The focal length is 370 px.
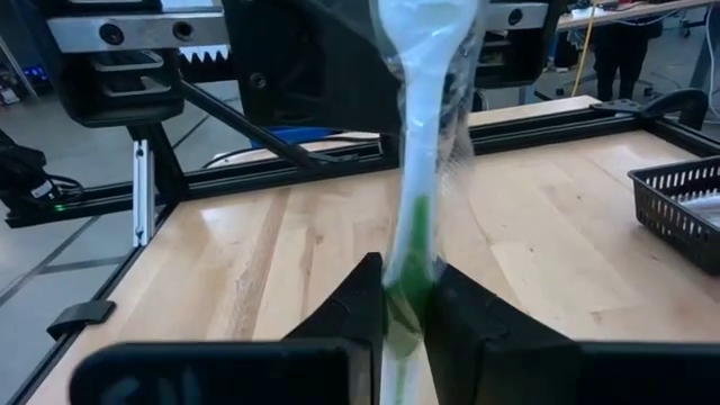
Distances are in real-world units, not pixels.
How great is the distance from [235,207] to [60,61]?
0.439 meters

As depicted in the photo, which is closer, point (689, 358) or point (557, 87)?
point (689, 358)

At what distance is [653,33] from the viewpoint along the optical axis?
239.3 centimetres

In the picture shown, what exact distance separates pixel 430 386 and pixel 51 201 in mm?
663

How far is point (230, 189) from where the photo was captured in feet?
1.867

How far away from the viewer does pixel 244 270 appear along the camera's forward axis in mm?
406

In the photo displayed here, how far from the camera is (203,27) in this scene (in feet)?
0.362

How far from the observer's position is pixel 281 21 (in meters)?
0.102

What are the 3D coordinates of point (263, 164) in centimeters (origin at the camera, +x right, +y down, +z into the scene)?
(-16.0, -6.4, 59.5)

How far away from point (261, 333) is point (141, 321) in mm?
136

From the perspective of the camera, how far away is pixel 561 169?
0.480m

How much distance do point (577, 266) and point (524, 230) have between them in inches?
2.64

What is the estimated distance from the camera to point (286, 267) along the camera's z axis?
1.308 ft

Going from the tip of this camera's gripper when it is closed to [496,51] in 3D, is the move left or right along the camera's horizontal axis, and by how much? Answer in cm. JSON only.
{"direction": "right", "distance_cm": 4.8}

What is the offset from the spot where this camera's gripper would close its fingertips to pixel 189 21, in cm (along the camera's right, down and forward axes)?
(-6.3, -7.4, 0.0)

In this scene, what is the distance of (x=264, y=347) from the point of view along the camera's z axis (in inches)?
1.36

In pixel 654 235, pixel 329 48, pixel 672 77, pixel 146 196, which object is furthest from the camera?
pixel 672 77

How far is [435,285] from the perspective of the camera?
0.083 metres

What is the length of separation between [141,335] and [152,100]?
0.301 metres

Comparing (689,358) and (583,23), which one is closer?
(689,358)

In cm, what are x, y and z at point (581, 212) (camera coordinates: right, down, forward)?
(24.3, 0.9, 39.9)

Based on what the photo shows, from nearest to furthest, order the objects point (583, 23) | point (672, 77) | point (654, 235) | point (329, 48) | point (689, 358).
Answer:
point (689, 358), point (329, 48), point (654, 235), point (583, 23), point (672, 77)

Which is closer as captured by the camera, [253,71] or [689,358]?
[689,358]

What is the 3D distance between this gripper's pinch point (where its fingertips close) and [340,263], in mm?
286

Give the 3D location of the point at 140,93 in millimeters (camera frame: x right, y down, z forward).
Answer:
(-79, -39, 129)

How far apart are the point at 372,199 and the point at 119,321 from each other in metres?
0.316

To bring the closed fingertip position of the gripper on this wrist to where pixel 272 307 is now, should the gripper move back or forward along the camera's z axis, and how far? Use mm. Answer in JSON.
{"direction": "forward", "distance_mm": 241}
